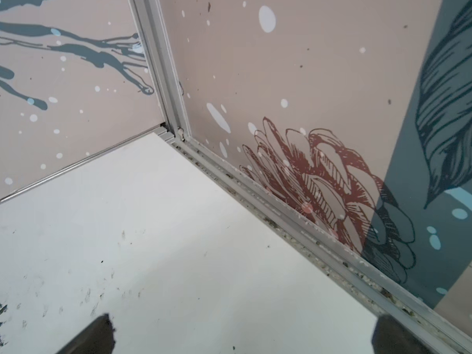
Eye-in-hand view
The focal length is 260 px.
Check the distance from my fingertips to the aluminium wall rail at 317,239.
A) 11.1 in
B) 1.4 in
C) 2.9 in
D) 5.6 in
Answer: A
